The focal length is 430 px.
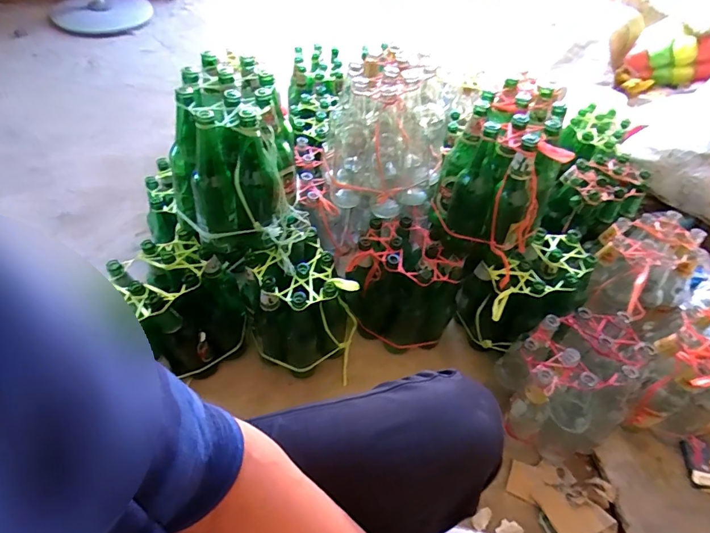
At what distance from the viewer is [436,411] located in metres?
0.38

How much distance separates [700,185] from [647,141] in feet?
0.61

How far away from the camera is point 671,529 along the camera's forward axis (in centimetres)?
78.6

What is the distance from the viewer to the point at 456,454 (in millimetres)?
377

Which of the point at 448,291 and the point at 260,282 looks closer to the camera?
the point at 260,282

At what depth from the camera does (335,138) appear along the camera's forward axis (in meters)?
0.89

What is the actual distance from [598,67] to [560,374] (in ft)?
4.39

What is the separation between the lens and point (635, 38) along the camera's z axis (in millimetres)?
1654

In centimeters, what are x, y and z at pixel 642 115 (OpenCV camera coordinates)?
(90.7, -47.6, 135.0)

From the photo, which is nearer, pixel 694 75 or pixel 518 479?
pixel 518 479

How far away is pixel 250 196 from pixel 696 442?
101.6cm

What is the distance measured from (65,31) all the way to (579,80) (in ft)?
6.53

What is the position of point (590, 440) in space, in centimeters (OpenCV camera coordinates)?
(44.2, 32.6, 80.3)

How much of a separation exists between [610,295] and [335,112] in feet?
2.36

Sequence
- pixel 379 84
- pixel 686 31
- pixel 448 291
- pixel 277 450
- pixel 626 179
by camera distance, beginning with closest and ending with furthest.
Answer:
pixel 277 450 < pixel 379 84 < pixel 448 291 < pixel 626 179 < pixel 686 31

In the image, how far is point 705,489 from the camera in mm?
838

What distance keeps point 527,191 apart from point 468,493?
0.52 meters

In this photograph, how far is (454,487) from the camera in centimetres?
38.5

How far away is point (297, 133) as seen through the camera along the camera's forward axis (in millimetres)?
1043

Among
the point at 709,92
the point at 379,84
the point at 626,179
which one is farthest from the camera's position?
the point at 709,92

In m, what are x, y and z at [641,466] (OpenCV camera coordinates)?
(0.581, 0.406, 0.868)

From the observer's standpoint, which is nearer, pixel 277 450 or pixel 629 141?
pixel 277 450

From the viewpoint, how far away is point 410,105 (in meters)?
0.82
